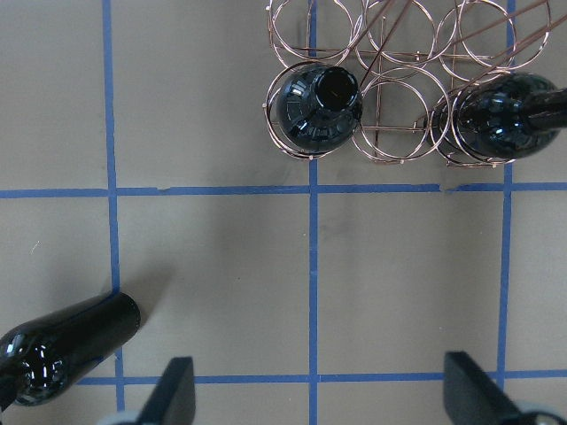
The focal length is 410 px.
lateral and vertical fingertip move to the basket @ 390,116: 0.113 meters to the right and 0.143 meters up
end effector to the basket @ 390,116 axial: 0.347 meters
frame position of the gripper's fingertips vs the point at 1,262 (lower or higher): lower
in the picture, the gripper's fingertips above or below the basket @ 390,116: below
